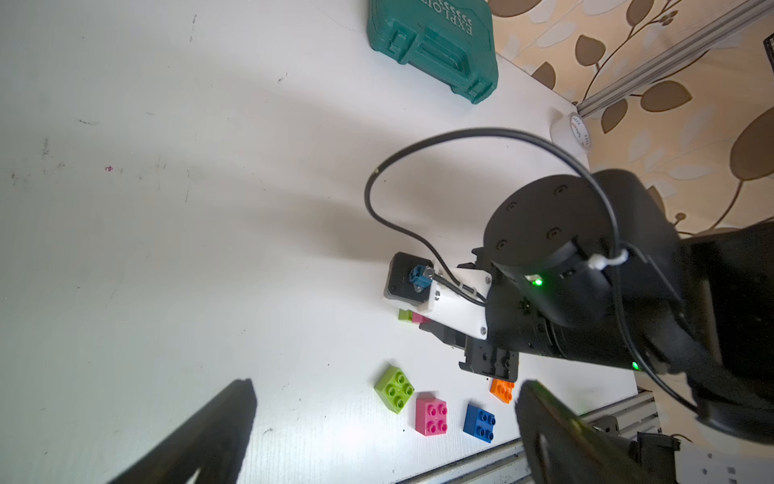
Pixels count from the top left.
gripper-frame offset to the pink brick @ <431, 407>? (Unit: inches)
Answer: 2.2 to the right; 8.4 down; 5.3 forward
Can you tell how far the small orange brick @ <498, 390> is from the camera? (Unit: inches)
Answer: 15.0
Sideways move to line up with the small orange brick @ <498, 390>, please. (Unit: inches)
Answer: 6.4 to the right
